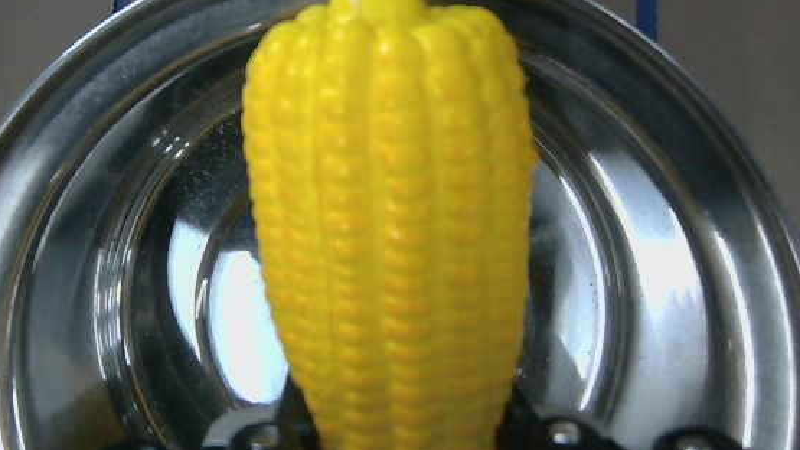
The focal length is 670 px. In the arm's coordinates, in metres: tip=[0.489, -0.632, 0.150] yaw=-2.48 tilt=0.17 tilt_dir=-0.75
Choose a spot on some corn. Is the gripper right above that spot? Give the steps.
Corn: pixel (391, 157)
Where the gripper would land: (391, 378)
Offset right in the image: about -0.001 m
Offset up in the image: about 0.051 m
Image right, in the arm's axes = (cos(yaw), sin(yaw)) = (cos(-2.48), sin(-2.48)) = (-0.789, -0.614)
Image up, in the arm's axes = (-sin(yaw), cos(yaw)) = (0.614, -0.789)
Move = offset right * image right + offset up * image up = -0.001 * (-0.789, -0.614) + 0.051 * (0.614, -0.789) = (0.032, -0.040) m
New position = tip + move = (0.489, -0.632) + (0.032, -0.040) = (0.521, -0.672) m
Distance to move = sqrt(0.032^2 + (-0.040)^2) = 0.051 m
Lined up (within 0.02 m)? 0.051 >= 0.02, so no
